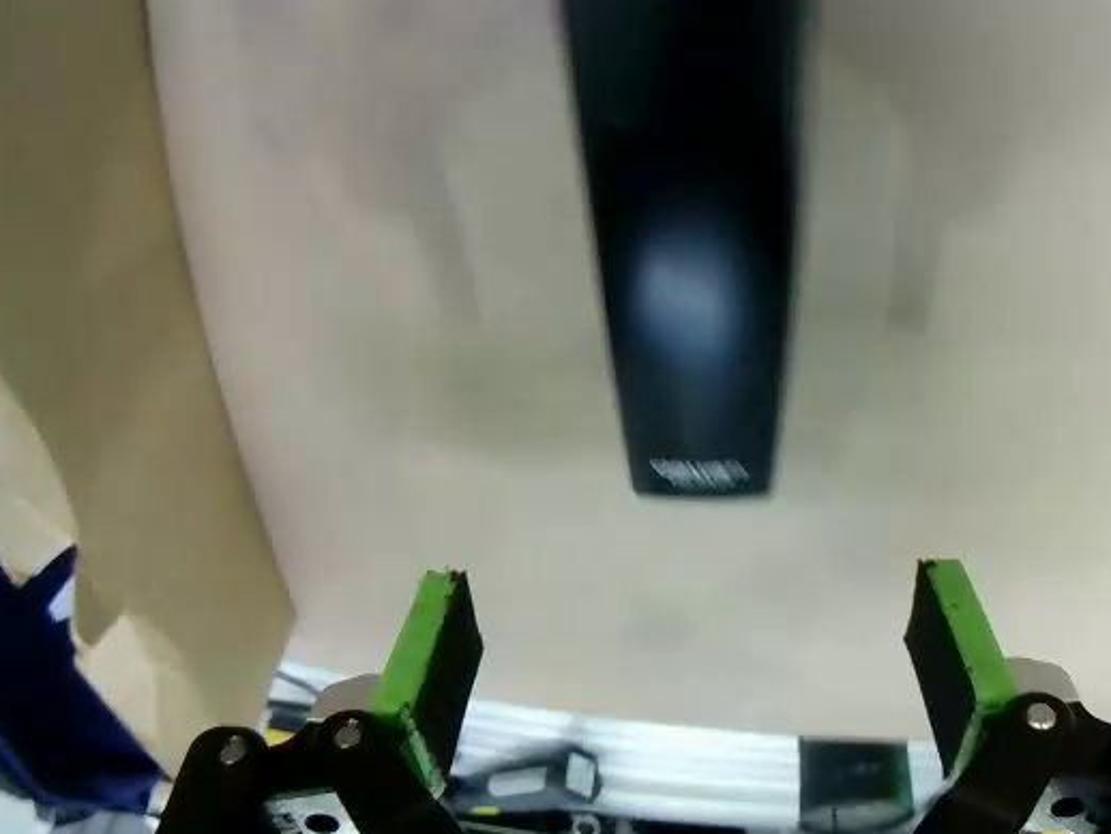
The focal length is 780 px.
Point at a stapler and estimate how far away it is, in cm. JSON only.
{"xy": [685, 249], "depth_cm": 10.0}
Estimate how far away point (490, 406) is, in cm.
17.9
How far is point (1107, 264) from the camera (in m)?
0.143
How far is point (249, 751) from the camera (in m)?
0.089
